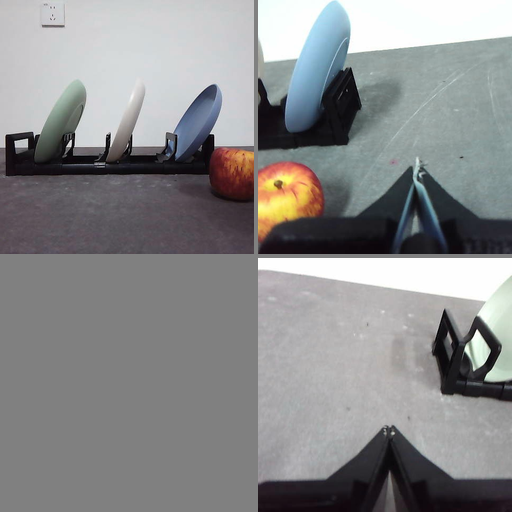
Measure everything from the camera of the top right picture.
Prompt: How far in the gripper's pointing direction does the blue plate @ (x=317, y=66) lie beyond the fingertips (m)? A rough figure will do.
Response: Roughly 0.17 metres.

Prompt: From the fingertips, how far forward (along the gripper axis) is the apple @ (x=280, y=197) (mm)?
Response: Something like 51 millimetres.

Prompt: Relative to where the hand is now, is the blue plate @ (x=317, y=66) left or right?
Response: Should be left.

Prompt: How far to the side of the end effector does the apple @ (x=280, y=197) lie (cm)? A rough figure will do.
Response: Should be 11 centimetres to the left.

